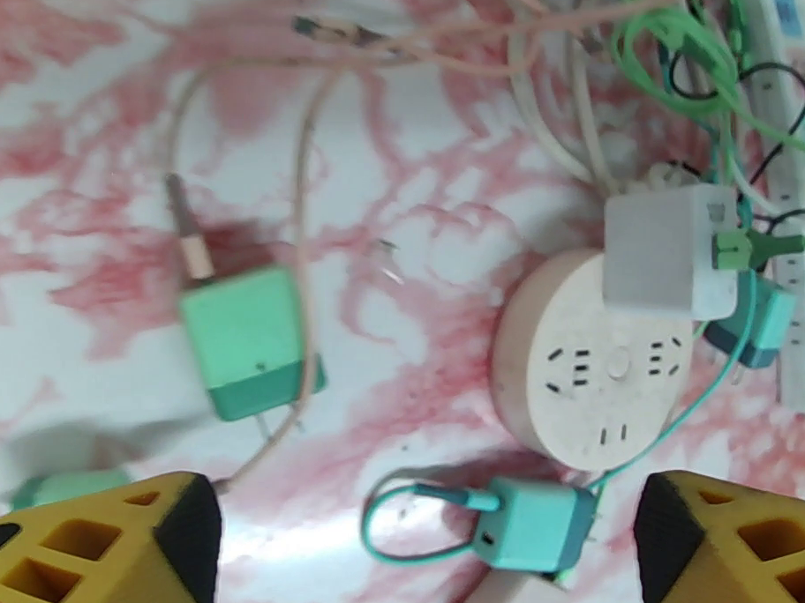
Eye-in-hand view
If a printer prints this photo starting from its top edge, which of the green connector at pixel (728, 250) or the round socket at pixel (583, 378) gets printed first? the green connector
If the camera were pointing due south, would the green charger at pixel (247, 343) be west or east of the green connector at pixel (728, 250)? east
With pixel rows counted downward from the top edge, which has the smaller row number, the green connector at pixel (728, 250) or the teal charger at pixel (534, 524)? the green connector
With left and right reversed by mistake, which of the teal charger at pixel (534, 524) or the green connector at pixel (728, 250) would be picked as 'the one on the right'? the teal charger
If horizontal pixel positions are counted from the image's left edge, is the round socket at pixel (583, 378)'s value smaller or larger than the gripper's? larger
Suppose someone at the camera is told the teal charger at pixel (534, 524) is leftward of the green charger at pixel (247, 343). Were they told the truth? no
